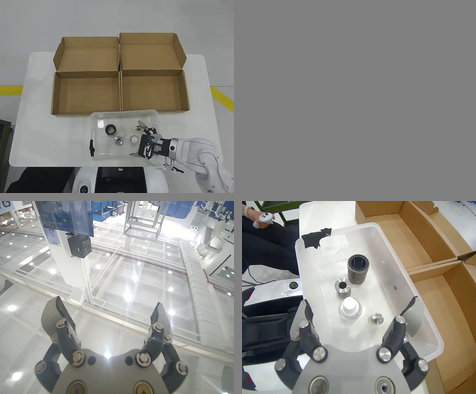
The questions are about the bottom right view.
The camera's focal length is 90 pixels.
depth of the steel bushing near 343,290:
20.2cm
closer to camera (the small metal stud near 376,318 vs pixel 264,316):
the small metal stud near 376,318
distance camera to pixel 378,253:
22.7cm
